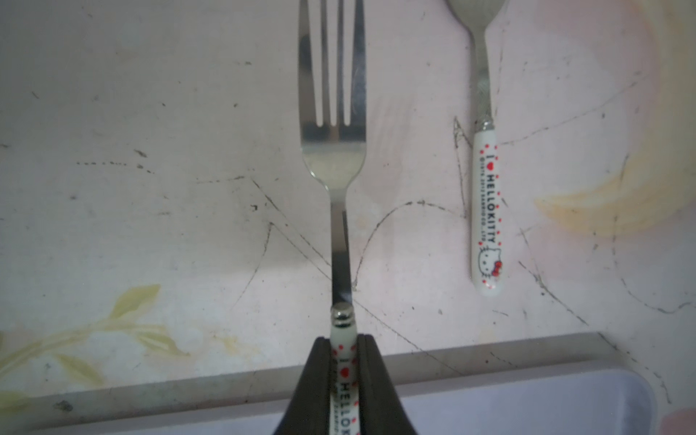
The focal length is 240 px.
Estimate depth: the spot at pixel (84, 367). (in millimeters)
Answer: About 130 mm.
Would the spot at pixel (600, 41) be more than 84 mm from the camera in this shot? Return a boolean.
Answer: True
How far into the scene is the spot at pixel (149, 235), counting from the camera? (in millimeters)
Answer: About 123 mm.
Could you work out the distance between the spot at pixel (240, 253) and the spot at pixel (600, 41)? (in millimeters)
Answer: About 213 mm.
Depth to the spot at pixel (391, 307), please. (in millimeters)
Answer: About 138 mm.
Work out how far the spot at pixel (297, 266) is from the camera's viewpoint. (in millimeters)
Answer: About 131 mm.
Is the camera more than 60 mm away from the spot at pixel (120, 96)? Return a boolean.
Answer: True
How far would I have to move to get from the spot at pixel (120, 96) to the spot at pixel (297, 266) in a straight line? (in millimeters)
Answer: About 112 mm.
